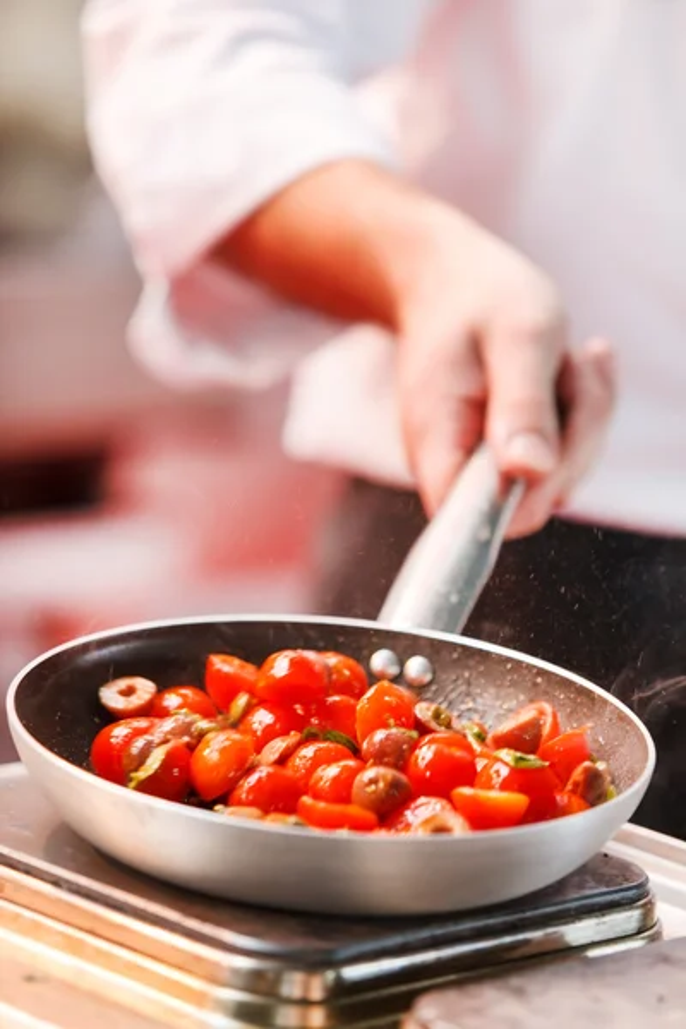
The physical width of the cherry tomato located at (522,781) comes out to 29 millimeters.
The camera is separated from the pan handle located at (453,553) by 926 millimeters.
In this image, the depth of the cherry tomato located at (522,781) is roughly 799 millimeters.
